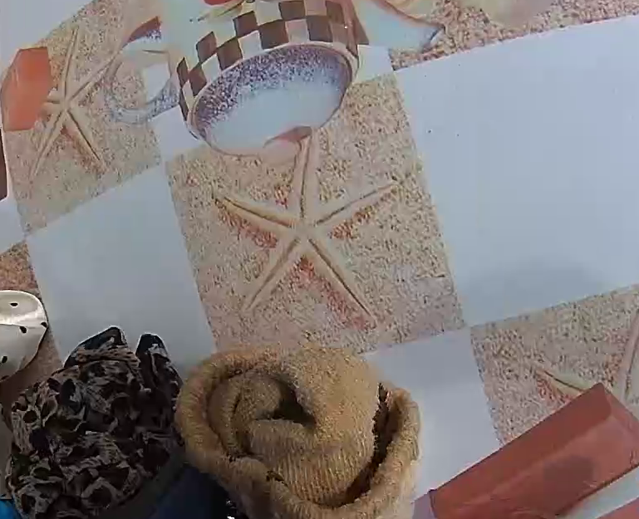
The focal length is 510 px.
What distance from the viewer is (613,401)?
0.107m

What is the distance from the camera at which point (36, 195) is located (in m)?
0.154

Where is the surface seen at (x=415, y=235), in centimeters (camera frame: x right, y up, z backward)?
(2.2, 0.6, -11.8)

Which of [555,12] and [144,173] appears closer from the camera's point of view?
[555,12]

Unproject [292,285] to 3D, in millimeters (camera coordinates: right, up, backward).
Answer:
(-7, -6, -129)

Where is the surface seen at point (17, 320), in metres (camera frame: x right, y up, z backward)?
(-0.099, -0.017, -0.145)

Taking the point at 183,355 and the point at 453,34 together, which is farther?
the point at 183,355

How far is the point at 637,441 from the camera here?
0.348ft

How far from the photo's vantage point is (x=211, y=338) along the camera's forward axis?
13.8 centimetres

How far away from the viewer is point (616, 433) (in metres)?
0.108

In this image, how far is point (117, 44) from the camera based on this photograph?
13.7cm

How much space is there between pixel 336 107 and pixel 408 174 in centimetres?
2.4

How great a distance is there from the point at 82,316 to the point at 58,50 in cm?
8.7

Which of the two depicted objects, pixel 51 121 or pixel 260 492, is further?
pixel 51 121

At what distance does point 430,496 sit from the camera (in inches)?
4.94

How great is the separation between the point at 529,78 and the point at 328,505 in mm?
102

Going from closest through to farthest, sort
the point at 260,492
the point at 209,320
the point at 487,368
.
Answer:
the point at 260,492 < the point at 487,368 < the point at 209,320

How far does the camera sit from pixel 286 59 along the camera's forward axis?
0.122 m

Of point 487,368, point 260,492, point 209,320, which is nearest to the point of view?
point 260,492

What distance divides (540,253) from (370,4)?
0.073m

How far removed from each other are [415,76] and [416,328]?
0.060m

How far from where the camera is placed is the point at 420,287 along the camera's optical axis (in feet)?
0.390

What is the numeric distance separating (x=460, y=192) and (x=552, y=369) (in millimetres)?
48
